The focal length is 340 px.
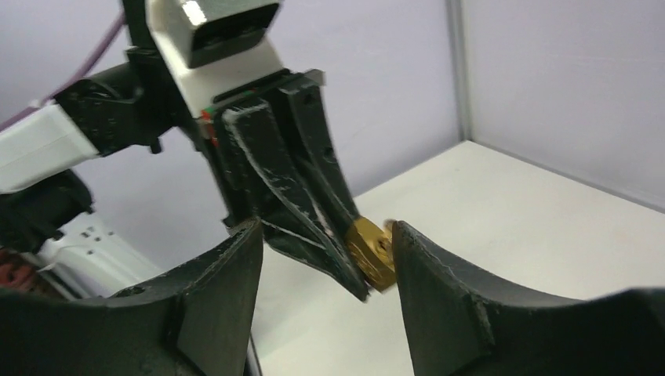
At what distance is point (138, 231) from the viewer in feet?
2.383

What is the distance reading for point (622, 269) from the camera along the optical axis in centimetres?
50.4

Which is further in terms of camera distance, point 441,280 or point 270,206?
point 270,206

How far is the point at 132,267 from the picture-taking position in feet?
1.425

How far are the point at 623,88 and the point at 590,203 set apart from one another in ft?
0.674

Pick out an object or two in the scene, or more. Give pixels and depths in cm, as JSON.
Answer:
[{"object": "padlock", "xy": [370, 251], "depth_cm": 16.9}]

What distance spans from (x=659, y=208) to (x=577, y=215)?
5.04 inches

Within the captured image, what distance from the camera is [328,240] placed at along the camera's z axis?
0.183m

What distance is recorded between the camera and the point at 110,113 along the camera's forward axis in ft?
0.813

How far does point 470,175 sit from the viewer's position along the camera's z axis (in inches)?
31.57

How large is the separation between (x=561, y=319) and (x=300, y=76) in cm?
17.0

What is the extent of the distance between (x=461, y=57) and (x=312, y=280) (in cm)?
65.0

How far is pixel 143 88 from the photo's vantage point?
24.4cm

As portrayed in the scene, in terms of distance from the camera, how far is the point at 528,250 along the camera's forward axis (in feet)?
1.900

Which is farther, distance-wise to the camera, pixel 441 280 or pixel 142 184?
pixel 142 184

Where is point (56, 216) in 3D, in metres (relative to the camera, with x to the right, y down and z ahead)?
(-0.319, 0.032, 0.391)

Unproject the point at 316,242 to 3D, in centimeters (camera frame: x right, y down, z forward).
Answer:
(-0.8, 3.0, 19.3)

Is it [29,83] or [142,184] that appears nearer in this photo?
[29,83]
